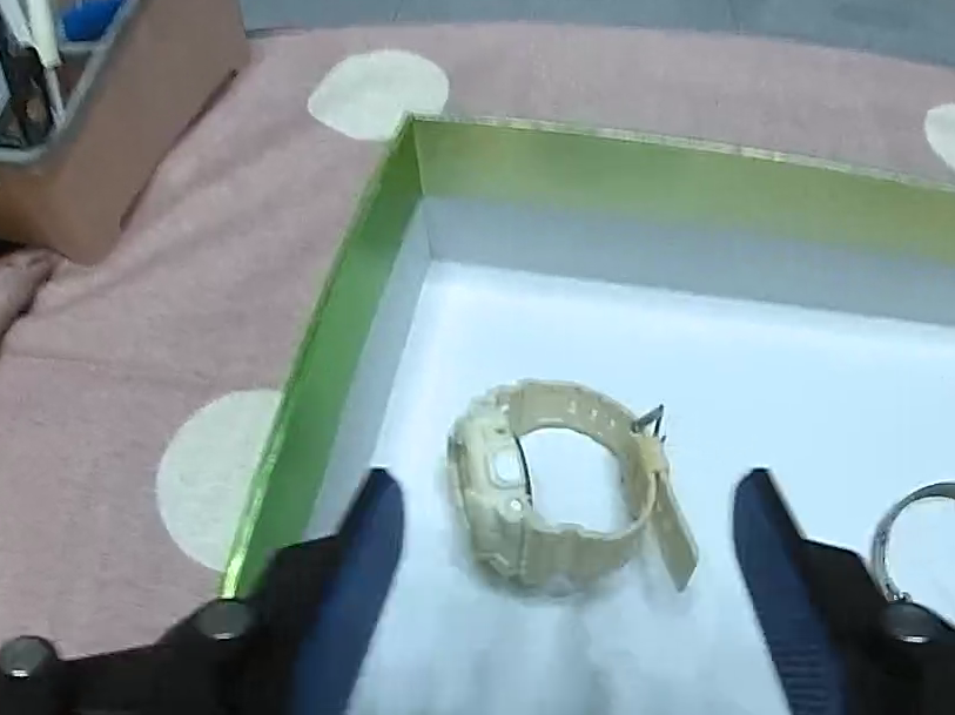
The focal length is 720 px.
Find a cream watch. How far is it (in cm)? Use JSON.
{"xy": [536, 551], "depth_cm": 18.0}
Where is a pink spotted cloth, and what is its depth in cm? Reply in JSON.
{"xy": [26, 419], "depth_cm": 22.2}
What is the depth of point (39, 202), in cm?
23.8
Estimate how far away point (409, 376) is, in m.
0.245
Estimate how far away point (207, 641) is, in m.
0.068
